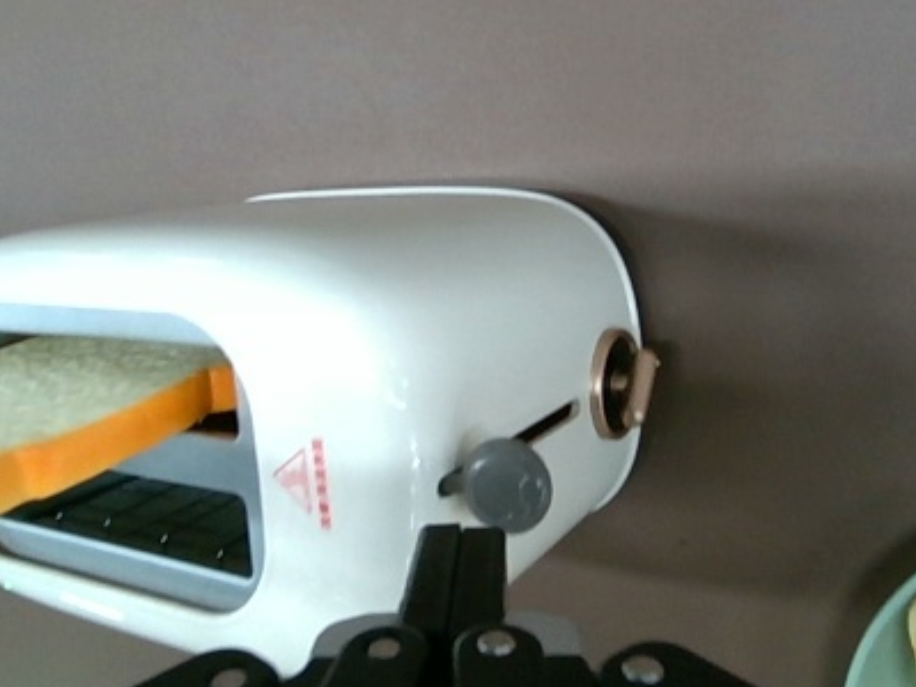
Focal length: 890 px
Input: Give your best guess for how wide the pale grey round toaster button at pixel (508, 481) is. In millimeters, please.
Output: Around 23 mm.
